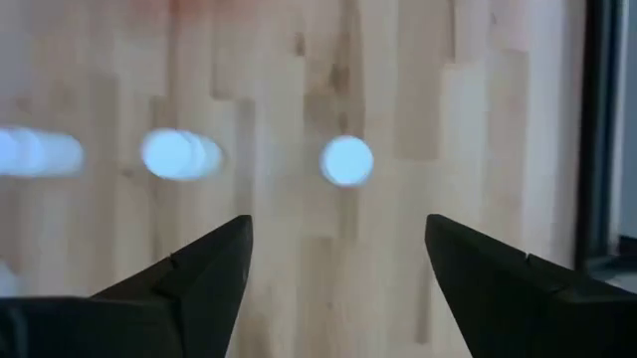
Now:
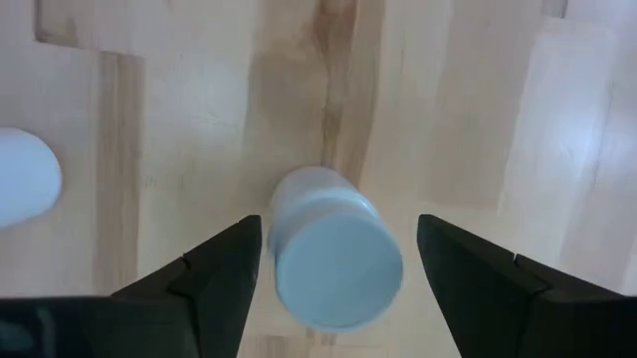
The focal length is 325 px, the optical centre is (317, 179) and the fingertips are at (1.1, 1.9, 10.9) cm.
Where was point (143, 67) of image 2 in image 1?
[255, 106]
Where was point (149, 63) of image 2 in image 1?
[257, 104]
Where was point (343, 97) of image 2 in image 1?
[347, 110]
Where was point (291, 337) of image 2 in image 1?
[333, 237]
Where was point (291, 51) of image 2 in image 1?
[321, 90]
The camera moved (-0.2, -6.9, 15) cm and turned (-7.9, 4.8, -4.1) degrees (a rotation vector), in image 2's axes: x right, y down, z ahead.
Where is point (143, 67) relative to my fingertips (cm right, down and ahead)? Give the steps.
In image 1: (255, 106)
Lens distortion: small
With the camera's turn undone = (255, 106) rotated by (7.9, -4.8, 4.1) degrees = (230, 50)
Shift in x = 230 - 143 = 87 px
Pixels from centre = 230 - 317 = -87 px
Depth = (focal length · move right - pixels from centre · move ahead) / shift = (325 · (-0.2) - (-87) · 15) / 87 = (-65 - (-1305)) / 87 = 1240 / 87 = 14.3 cm
Right of the camera = (x - centre x) · depth / focal length = (143 - 317) · 14.3 / 325 = -7.7 cm
Down from the camera = (y - centre y) · depth / focal length = (67 - 179) · 14.3 / 325 = -4.9 cm
From the fingertips = (right, down, depth) - fingertips = (-7.7, -4.9, 14.3) - (1.1, 1.9, 10.9) = (-8.8, -6.8, 3.4) cm
Would the fingertips close on that exact spot? no
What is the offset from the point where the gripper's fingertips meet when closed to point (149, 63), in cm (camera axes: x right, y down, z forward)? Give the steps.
In image 1: (257, 104)
Lens distortion: small
With the camera's turn undone = (257, 104) rotated by (7.9, -4.8, 4.1) degrees = (233, 48)
Shift in x = 233 - 149 = 84 px
Pixels from centre = 233 - 317 = -84 px
Depth = (focal length · move right - pixels from centre · move ahead) / shift = (325 · (-0.2) - (-84) · 15) / 84 = (-65 - (-1260)) / 84 = 1195 / 84 = 14.2 cm
Right of the camera = (x - centre x) · depth / focal length = (149 - 317) · 14.2 / 325 = -7.3 cm
Down from the camera = (y - centre y) · depth / focal length = (63 - 179) · 14.2 / 325 = -5.1 cm
From the fingertips = (right, down, depth) - fingertips = (-7.3, -5.1, 14.2) - (1.1, 1.9, 10.9) = (-8.4, -7.0, 3.3) cm
Would the fingertips close on that exact spot? no
